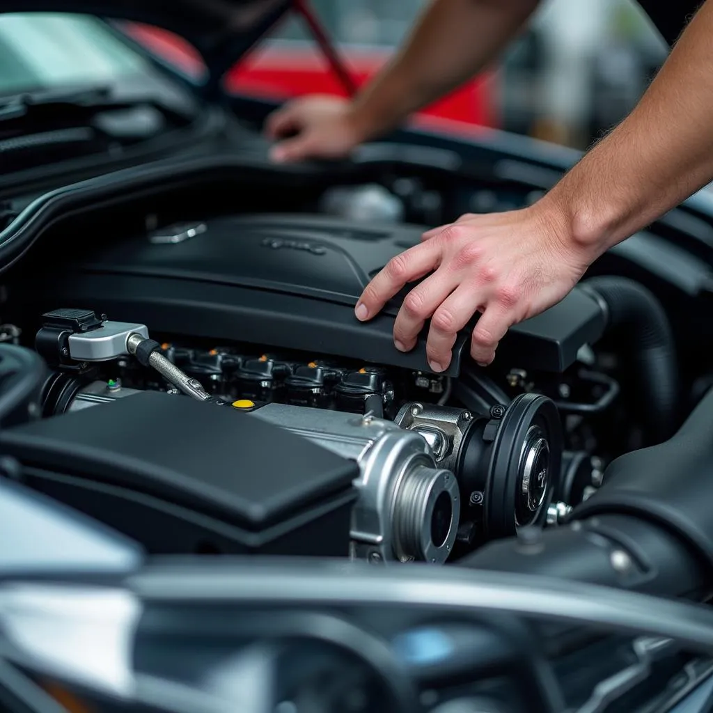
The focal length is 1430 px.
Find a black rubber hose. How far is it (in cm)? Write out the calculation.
Location: (643, 349)
Edge pixels: (619, 278), (672, 434)
Span in the image = √((672 - 619)² + (434 - 278)²) = 165 px
Physical span ≈ 14.7 cm
Depth = focal length · physical span / span in the image = 1430 · 14.7 / 165 = 127.4 cm
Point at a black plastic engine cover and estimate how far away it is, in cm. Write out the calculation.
Location: (290, 291)
Edge pixels: (54, 269), (601, 329)
Span in the image = √((601 - 54)² + (329 - 269)²) = 550 px
Physical span ≈ 44.0 cm
Depth = focal length · physical span / span in the image = 1430 · 44.0 / 550 = 114.4 cm
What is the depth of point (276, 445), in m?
0.937
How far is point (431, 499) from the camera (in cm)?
97.6
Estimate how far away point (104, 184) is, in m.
1.184
